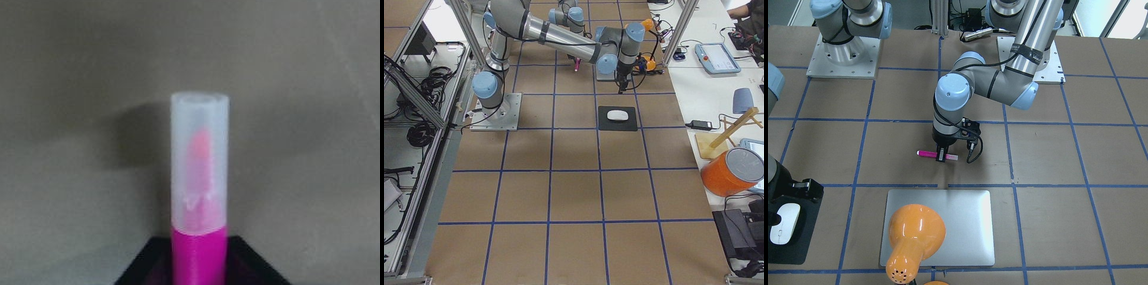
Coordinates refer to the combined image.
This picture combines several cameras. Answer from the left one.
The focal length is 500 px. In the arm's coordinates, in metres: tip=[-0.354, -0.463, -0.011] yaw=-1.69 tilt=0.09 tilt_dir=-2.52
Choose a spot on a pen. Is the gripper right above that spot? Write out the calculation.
Pen: at (195, 236)
Where the gripper would land: (194, 260)
Offset right in the picture: about -0.002 m
Offset up in the picture: about 0.019 m
Picture right, in the arm's axes = (cos(yaw), sin(yaw)) = (cos(-1.69), sin(-1.69)) = (-0.119, -0.993)
Picture up, in the arm's axes = (-sin(yaw), cos(yaw)) = (0.993, -0.119)
Move = offset right * picture right + offset up * picture up = -0.002 * (-0.119, -0.993) + 0.019 * (0.993, -0.119) = (0.019, 0.000) m
Target = tip + move = (-0.354, -0.463) + (0.019, 0.000) = (-0.335, -0.463) m
Length of the move = sqrt(0.019^2 + 0.000^2) = 0.019 m
Lined up (within 0.02 m)? 0.019 < 0.02, so yes
